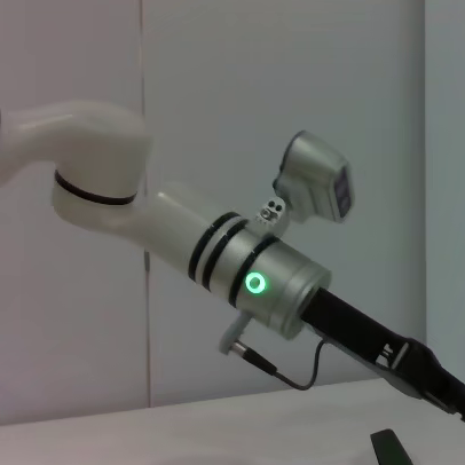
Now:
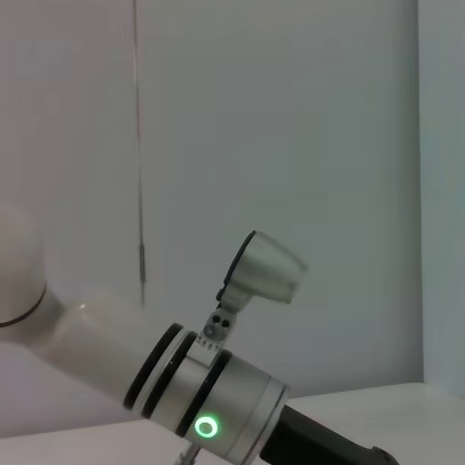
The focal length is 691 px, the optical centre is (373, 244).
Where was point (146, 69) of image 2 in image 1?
[151, 55]
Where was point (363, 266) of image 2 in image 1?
[367, 255]
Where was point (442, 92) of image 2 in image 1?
[449, 81]
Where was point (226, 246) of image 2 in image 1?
hidden
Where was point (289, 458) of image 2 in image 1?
moved
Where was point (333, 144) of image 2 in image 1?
[339, 133]
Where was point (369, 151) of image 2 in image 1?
[374, 140]
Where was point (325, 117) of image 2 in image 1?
[331, 105]
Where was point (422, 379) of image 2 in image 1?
hidden
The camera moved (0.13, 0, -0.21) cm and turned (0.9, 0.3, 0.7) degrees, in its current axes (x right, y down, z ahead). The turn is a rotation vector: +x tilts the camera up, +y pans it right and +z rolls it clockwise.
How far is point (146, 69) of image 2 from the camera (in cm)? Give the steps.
Same point in image 1: (151, 55)
Lens distortion: small
With the camera's turn undone = (151, 55) rotated by (-0.9, -0.3, -0.7) degrees = (146, 69)
Disparity in x = 146 - 146 = 0 px, too small to triangulate
Depth by eye: about 73.4 cm
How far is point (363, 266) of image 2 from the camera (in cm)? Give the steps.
Same point in image 1: (367, 255)
Lens distortion: small
With the camera's turn undone = (367, 255) rotated by (-0.9, -0.3, -0.7) degrees = (364, 266)
Disparity in x = 364 - 363 = 1 px, too small to triangulate
Depth by eye: about 88.4 cm
